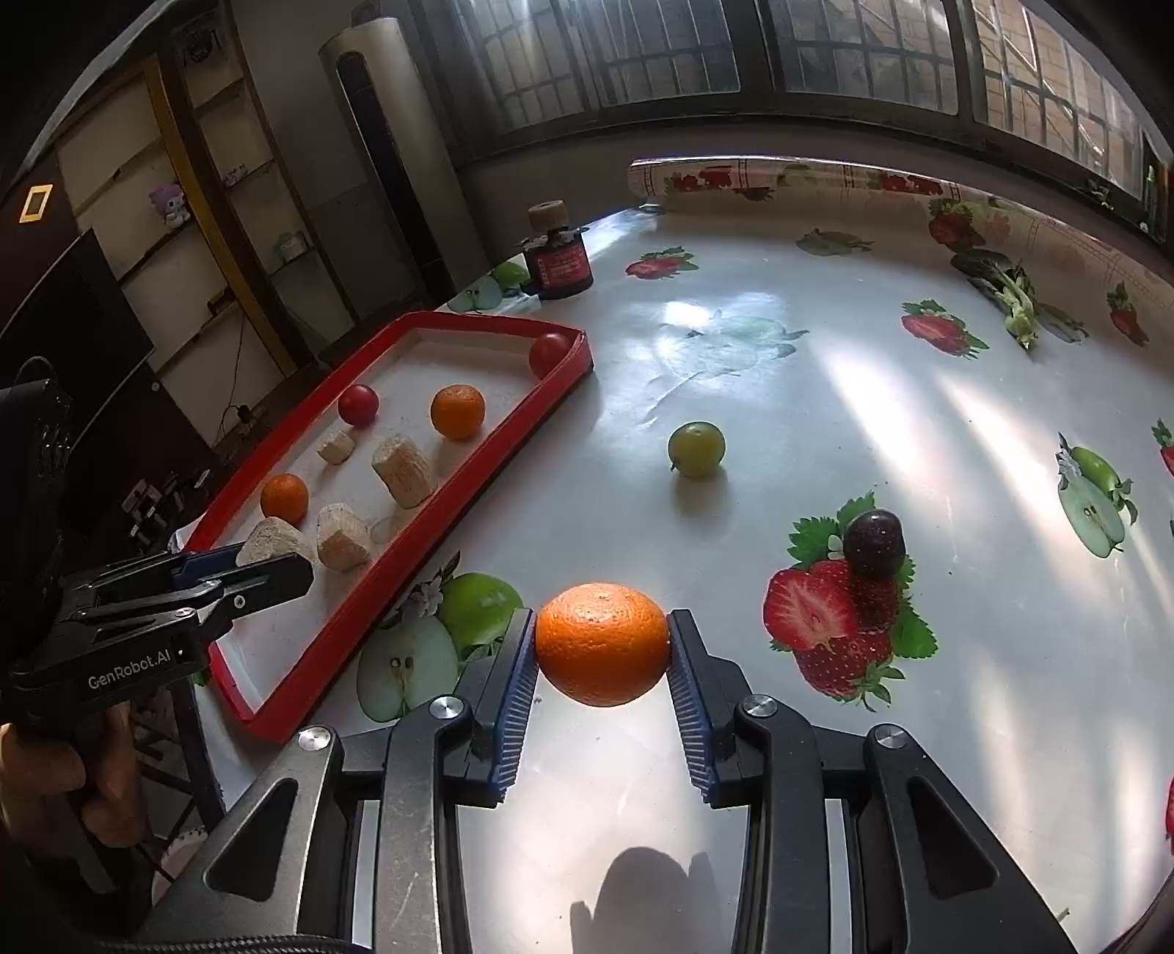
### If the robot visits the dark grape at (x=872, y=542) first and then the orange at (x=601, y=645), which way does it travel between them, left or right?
left

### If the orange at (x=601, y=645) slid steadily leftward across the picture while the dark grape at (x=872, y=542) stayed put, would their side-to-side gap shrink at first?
no

